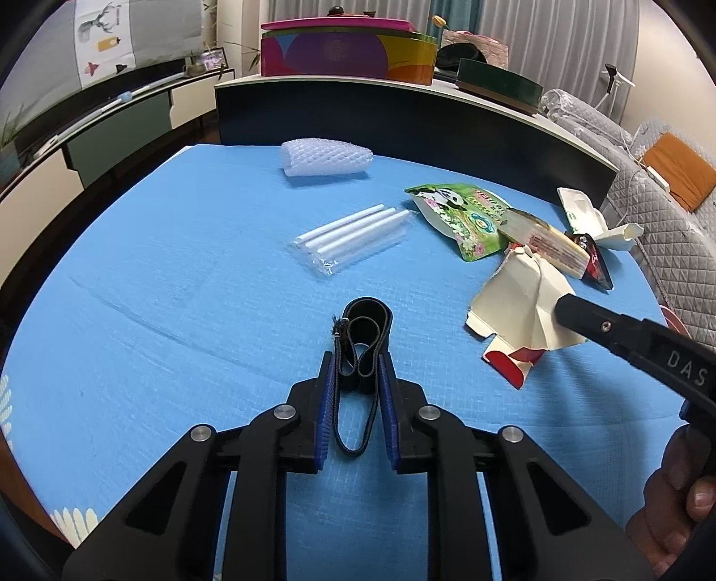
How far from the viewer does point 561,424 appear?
11.8 centimetres

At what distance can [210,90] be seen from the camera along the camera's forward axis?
105.6cm

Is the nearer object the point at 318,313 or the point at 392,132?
the point at 318,313

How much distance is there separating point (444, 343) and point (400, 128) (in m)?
0.262

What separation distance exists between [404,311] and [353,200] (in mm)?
126

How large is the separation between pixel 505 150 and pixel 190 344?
367 mm

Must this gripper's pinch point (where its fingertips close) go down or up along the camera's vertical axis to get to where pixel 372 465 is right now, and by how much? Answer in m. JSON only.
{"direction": "down", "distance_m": 0.044}

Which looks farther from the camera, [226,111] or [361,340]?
[226,111]

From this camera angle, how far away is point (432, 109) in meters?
0.260

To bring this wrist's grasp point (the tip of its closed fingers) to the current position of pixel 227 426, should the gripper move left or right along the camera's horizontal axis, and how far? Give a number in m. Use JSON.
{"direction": "left", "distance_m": 0.063}

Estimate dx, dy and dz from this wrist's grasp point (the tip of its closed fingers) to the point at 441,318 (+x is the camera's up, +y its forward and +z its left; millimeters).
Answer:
(18, 34, -52)

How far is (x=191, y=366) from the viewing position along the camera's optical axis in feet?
0.417

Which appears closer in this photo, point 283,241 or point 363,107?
point 283,241

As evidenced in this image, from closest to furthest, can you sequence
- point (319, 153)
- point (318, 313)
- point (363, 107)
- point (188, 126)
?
1. point (318, 313)
2. point (319, 153)
3. point (363, 107)
4. point (188, 126)

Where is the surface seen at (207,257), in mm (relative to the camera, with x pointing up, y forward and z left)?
(25, 180, 111)

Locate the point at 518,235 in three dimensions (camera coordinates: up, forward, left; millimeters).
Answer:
(43, 182, -122)

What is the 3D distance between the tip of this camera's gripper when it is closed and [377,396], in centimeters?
2.1

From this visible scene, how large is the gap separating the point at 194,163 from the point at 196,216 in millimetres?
139

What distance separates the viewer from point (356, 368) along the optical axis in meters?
0.113

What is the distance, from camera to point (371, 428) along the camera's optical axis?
0.118 metres

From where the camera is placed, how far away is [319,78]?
10.05 inches

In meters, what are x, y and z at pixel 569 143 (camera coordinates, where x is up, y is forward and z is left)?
(0.186, 0.231, -0.265)

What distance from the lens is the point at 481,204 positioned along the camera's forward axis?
0.251m

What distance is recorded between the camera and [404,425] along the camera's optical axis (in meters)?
0.074

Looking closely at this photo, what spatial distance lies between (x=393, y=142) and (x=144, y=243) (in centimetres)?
29.3

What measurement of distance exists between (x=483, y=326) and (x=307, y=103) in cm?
31.7

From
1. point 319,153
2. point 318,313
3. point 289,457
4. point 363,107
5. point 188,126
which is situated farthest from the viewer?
point 188,126
